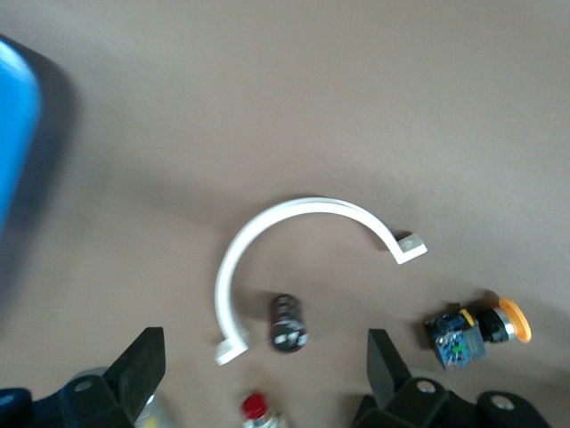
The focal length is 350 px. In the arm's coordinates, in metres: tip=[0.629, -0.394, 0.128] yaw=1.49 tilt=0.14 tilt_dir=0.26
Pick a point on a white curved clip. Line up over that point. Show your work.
White curved clip: at (267, 223)
Going straight down, the gripper lands at: (268, 256)
Error right in the picture ~ 0.000 m
Error up in the picture ~ 0.035 m
Picture right, in the arm's axes = (cos(yaw), sin(yaw)) = (cos(1.49), sin(1.49)) = (0.081, 0.997)
Picture up, in the arm's axes = (-sin(yaw), cos(yaw)) = (-0.997, 0.081)
Move = error right * picture right + error up * picture up = 0.000 * (0.081, 0.997) + 0.035 * (-0.997, 0.081) = (-0.035, 0.003) m
Target = tip + move = (0.629, -0.394) + (-0.035, 0.003) = (0.594, -0.391) m
Distance to move = sqrt((-0.035)**2 + 0.003**2) = 0.035 m
Already lined up (within 0.02 m)? 0.035 >= 0.02, so no
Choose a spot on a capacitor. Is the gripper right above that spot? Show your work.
Capacitor: at (289, 321)
Going straight down, the gripper lands at: (268, 256)
Error right in the picture ~ 0.015 m
Error up in the picture ~ -0.038 m
Picture right, in the arm's axes = (cos(yaw), sin(yaw)) = (cos(1.49), sin(1.49)) = (0.081, 0.997)
Picture up, in the arm's axes = (-sin(yaw), cos(yaw)) = (-0.997, 0.081)
Move = error right * picture right + error up * picture up = 0.015 * (0.081, 0.997) + (-0.038) * (-0.997, 0.081) = (0.039, 0.012) m
Target = tip + move = (0.629, -0.394) + (0.039, 0.012) = (0.668, -0.382) m
Distance to move = sqrt(0.039**2 + 0.012**2) = 0.041 m
Lined up (within 0.02 m)? 0.041 >= 0.02, so no
